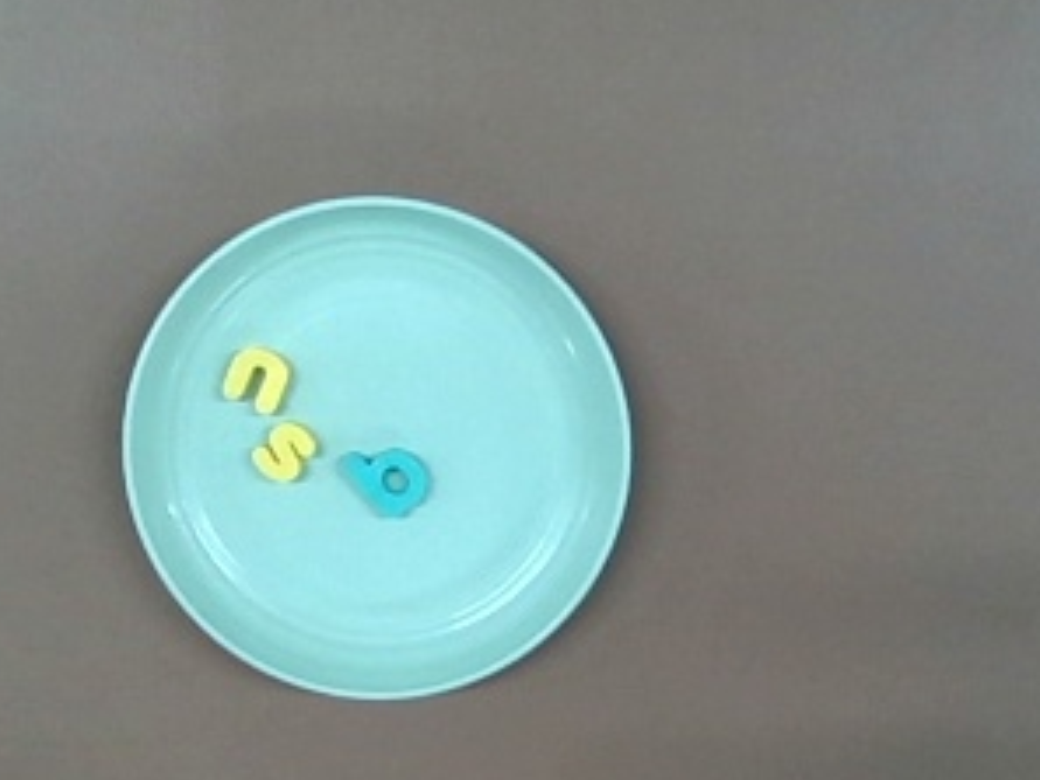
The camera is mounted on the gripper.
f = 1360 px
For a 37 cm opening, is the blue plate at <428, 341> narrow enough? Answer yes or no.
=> yes
